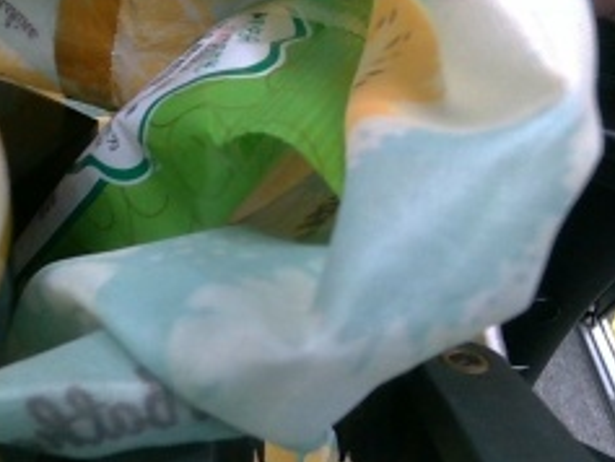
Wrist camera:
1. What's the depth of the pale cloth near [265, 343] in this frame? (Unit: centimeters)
5.9 cm.
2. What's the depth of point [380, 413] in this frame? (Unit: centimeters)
8.4 cm.
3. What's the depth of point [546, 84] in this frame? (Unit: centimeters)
5.7 cm.
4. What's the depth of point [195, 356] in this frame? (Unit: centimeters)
5.9 cm.
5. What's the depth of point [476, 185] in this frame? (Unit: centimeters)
5.8 cm.
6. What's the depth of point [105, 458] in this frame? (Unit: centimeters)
5.8 cm.
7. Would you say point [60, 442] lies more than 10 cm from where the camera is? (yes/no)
No.
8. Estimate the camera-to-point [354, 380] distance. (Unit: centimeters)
6.2 cm.
